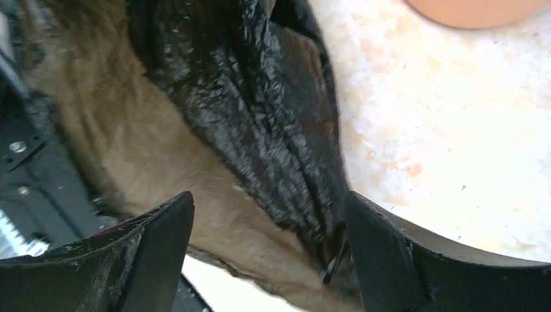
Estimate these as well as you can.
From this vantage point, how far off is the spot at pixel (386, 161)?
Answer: around 32 centimetres
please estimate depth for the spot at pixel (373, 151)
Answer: around 33 centimetres
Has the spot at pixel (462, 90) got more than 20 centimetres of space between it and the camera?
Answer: yes
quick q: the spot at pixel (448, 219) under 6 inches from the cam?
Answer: no
